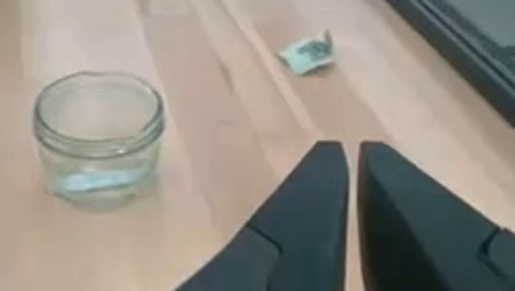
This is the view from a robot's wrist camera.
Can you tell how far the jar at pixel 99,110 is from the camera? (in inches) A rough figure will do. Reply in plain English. Measured from the camera, the jar at pixel 99,110 is 15 inches away.
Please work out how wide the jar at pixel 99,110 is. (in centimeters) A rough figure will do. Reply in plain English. Measured across, the jar at pixel 99,110 comes to 7 centimeters.
